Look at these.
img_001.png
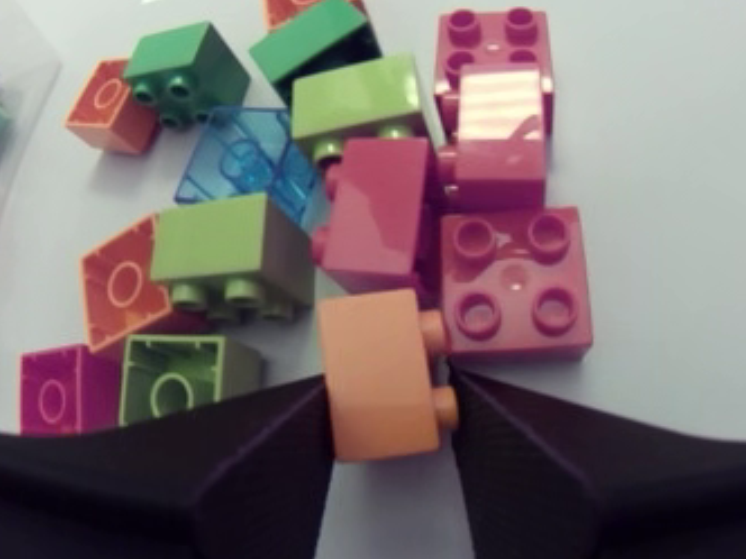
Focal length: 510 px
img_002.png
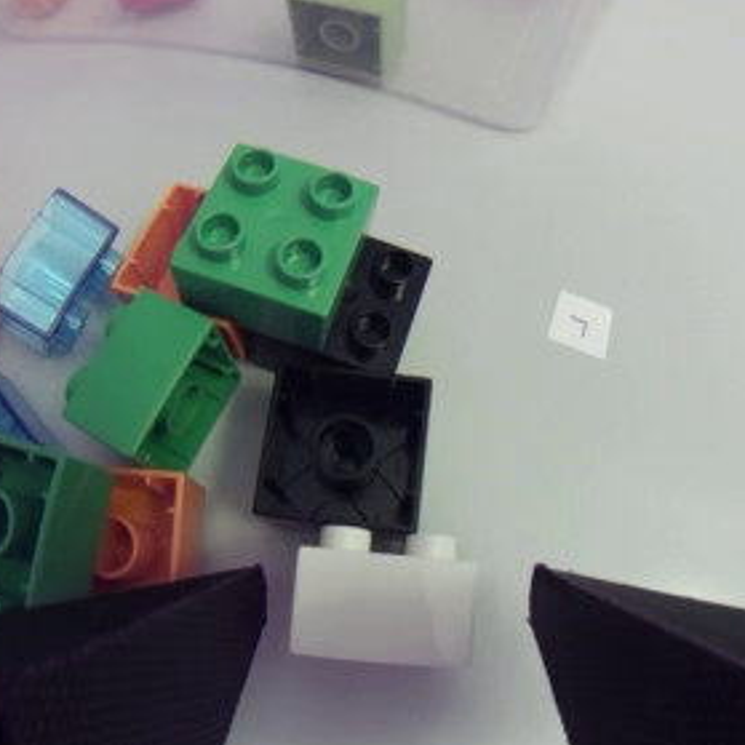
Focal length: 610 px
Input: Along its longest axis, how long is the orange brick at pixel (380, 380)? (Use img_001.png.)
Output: 32 millimetres
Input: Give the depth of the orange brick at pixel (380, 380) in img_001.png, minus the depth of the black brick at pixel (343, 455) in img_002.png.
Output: -29 millimetres
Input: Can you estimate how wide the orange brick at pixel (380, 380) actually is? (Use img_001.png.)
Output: 21 millimetres
